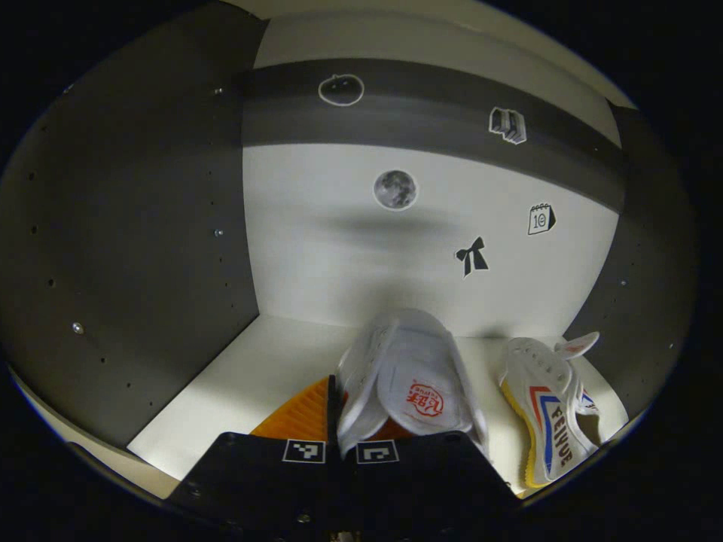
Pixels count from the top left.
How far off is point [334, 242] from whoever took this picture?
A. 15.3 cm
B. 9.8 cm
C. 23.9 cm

C. 23.9 cm

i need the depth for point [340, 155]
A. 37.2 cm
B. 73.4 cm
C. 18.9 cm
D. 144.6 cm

C. 18.9 cm

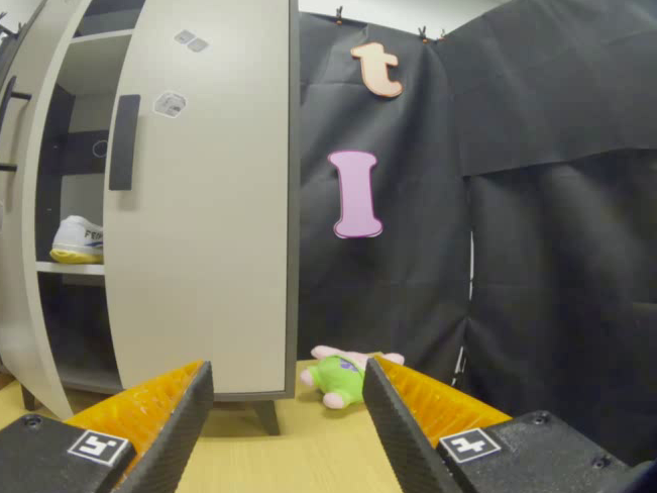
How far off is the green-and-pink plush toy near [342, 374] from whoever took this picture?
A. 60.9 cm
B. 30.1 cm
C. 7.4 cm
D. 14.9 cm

A. 60.9 cm

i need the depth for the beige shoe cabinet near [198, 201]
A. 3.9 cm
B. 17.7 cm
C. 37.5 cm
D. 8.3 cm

C. 37.5 cm

